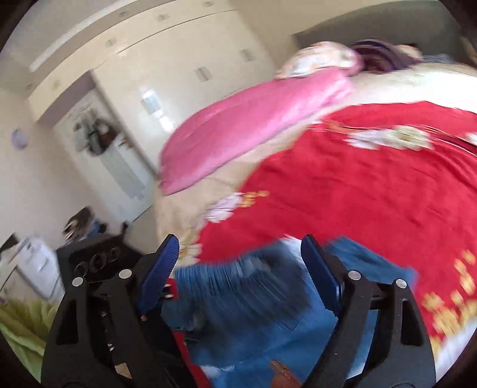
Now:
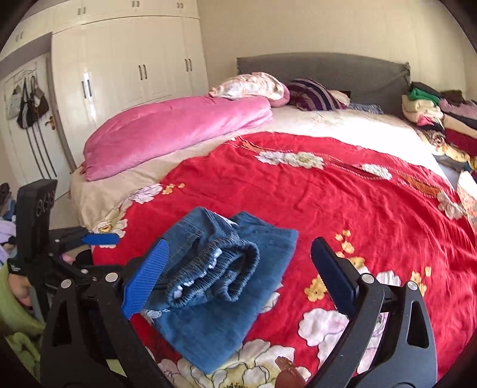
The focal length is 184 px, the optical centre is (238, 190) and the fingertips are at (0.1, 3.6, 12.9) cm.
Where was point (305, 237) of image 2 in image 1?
[425, 274]
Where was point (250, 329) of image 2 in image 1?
out of view
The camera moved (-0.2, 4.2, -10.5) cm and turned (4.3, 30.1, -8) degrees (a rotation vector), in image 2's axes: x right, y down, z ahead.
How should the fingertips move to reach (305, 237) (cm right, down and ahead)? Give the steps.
Match in image 1: (425, 274)
Lens distortion: too large to triangulate
Depth by eye: about 28.0 cm
Right of the camera: about 11.0 cm
Down from the camera: about 7.6 cm
Offset = (right, down, depth) - fingertips = (11.0, 7.6, 28.0) - (0.1, 3.6, 12.9) = (10.9, 4.0, 15.1) cm
Between the fingers? no
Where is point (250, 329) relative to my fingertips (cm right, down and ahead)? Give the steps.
Match in image 1: out of view, so can't triangulate
Depth by eye: about 17.2 cm
Right of the camera: about 1.4 cm
Down from the camera: about 16.5 cm
Offset = (right, down, depth) - fingertips = (1.4, 16.5, 17.2) - (0.1, 3.6, 12.9) = (1.3, 12.9, 4.3) cm
Between the fingers? no
